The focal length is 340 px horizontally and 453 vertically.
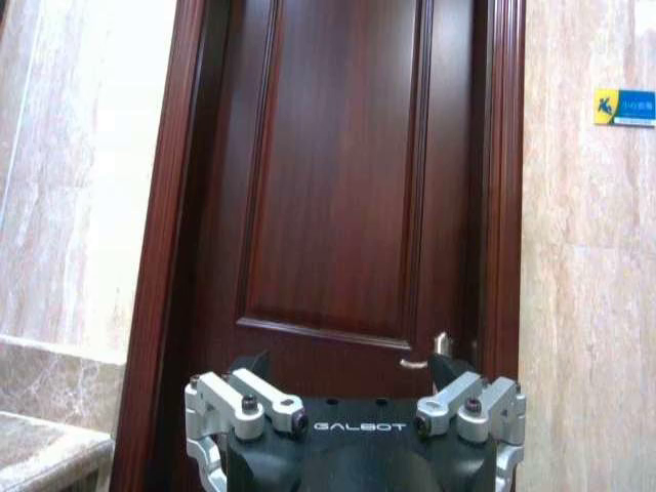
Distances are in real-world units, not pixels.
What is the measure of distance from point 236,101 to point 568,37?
0.792 m

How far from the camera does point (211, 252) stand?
826 mm

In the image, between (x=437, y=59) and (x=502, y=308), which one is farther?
(x=437, y=59)

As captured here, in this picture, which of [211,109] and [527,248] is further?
[211,109]

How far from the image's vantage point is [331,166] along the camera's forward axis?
837mm

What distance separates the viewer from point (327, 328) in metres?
0.793

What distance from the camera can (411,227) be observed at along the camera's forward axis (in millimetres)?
806

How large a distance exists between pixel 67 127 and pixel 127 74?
0.173m

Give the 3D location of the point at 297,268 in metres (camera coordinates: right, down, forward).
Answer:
(-0.084, 0.036, 0.813)

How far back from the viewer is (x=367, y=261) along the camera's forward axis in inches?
31.65

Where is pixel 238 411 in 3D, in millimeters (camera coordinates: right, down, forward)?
(-34, 45, 121)

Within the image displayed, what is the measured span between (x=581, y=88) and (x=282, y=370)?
816 mm

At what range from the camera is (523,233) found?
2.265 feet

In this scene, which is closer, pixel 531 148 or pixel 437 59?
pixel 531 148

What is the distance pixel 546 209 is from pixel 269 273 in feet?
2.053

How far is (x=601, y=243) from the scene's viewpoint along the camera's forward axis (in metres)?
0.676

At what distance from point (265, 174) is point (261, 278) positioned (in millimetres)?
197

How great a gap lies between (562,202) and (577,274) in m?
0.115

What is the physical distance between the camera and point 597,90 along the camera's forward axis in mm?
716

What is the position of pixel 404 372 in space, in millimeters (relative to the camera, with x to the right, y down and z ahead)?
(166, 215, 763)

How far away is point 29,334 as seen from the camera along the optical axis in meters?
0.730
